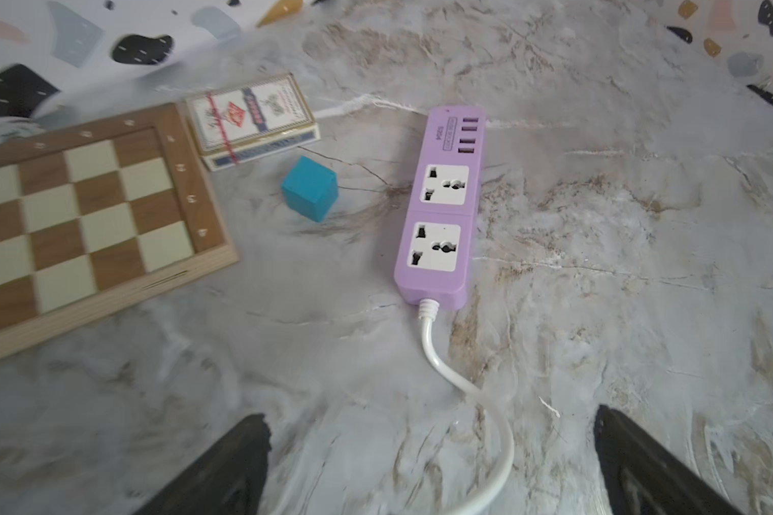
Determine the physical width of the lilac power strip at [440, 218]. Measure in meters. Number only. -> 0.050
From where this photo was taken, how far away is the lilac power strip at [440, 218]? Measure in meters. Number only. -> 0.247
